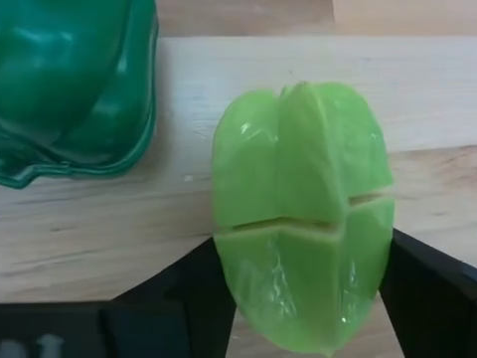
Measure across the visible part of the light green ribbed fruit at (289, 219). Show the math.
Actual size ≈ 4.6 cm
Endpoints: (216, 221), (394, 217)
Size in the image = √((394 − 216)² + (221 − 217)²) = 178 px
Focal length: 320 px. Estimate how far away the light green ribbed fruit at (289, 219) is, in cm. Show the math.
Distance from the camera = focal length × actual size ÷ size in the image = 320 × 4.6 ÷ 178 = 8.3 cm
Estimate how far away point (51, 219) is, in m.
0.097
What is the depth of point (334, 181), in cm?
7.4
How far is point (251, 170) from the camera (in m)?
0.075
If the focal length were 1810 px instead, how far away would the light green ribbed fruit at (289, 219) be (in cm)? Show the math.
Distance from the camera = focal length × actual size ÷ size in the image = 1810 × 4.6 ÷ 178 = 46.8 cm
